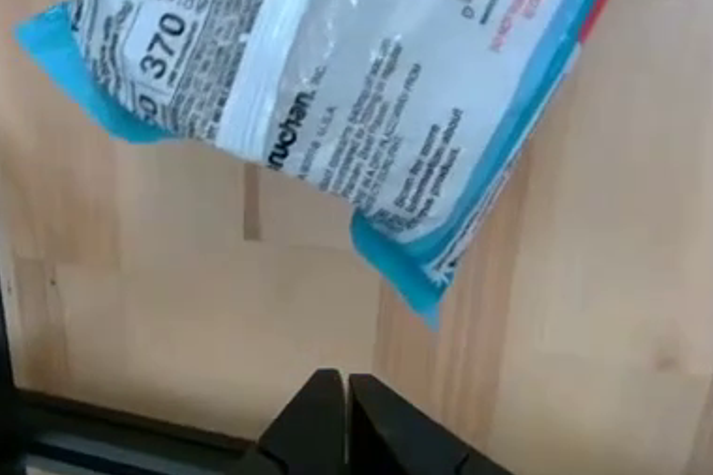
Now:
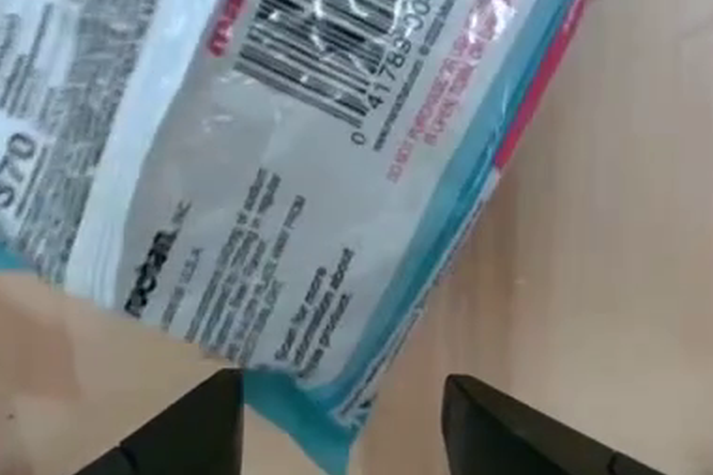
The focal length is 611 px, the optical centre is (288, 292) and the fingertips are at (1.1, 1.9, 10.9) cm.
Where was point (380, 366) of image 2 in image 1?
[471, 223]
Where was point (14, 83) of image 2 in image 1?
out of view
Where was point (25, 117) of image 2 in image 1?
out of view
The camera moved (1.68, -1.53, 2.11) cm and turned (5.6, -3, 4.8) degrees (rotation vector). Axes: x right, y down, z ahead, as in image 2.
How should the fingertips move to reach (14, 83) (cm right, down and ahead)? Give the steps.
In image 1: out of view, so can't triangulate
Estimated depth: about 9.1 cm
Right of the camera = (x - centre x) * depth / focal length = (14 - 288) * 9.1 / 611 = -4.1 cm
Down from the camera = (y - centre y) * depth / focal length = (83 - 292) * 9.1 / 611 = -3.1 cm
Offset = (right, down, depth) - fingertips = (-4.1, -3.1, 9.1) - (1.1, 1.9, 10.9) = (-5.2, -5.0, -1.8) cm
If I closed now, would that point be between the fingertips? no
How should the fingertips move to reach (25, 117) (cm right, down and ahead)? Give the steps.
In image 1: out of view, so can't triangulate
Estimated depth: about 9.0 cm
Right of the camera = (x - centre x) * depth / focal length = (25 - 288) * 9.0 / 611 = -3.9 cm
Down from the camera = (y - centre y) * depth / focal length = (117 - 292) * 9.0 / 611 = -2.6 cm
Offset = (right, down, depth) - fingertips = (-3.9, -2.6, 9.0) - (1.1, 1.9, 10.9) = (-5.0, -4.5, -1.9) cm
If I closed now, would that point be between the fingertips? no
